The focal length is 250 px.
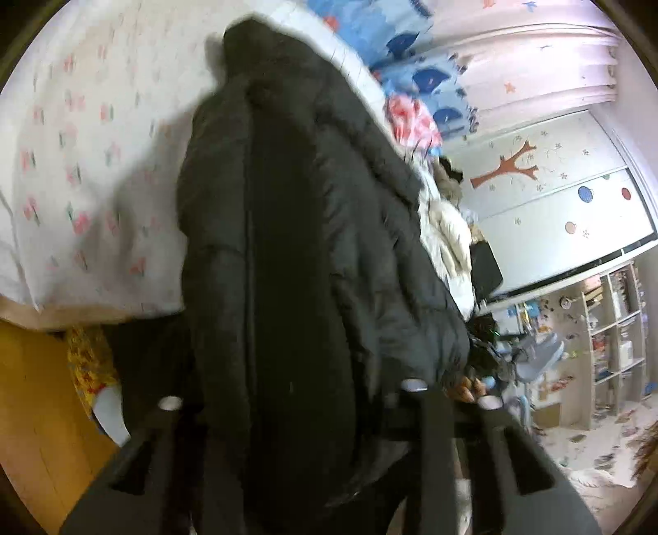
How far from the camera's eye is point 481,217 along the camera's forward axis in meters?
1.541

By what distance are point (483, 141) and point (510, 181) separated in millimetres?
393

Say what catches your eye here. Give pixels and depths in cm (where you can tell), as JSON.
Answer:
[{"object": "large black padded jacket", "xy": [309, 227]}, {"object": "tree decal", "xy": [507, 166], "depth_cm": 141.2}, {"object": "pink cloth", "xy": [412, 120], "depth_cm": 93.1}, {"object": "cherry-print bed cover", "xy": [83, 165]}]

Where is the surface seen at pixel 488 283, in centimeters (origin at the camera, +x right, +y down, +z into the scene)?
(100.0, 4.9, 137.9)

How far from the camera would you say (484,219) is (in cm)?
152.7

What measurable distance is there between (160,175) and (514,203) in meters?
1.938

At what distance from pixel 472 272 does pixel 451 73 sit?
116.2cm

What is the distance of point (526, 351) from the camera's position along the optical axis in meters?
0.935

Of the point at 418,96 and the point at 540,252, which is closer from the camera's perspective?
the point at 418,96

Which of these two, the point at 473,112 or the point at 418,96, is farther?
the point at 473,112

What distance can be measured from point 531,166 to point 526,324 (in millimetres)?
1146

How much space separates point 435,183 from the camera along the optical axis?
1.177 m

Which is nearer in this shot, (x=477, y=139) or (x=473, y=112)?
(x=473, y=112)

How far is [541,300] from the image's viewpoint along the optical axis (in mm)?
1338

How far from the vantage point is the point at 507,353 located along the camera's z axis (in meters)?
1.010

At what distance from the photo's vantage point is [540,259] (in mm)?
1228

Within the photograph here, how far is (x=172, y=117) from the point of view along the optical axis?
0.500ft

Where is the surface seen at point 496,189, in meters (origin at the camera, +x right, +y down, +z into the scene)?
(1.205, -0.626, 1.474)
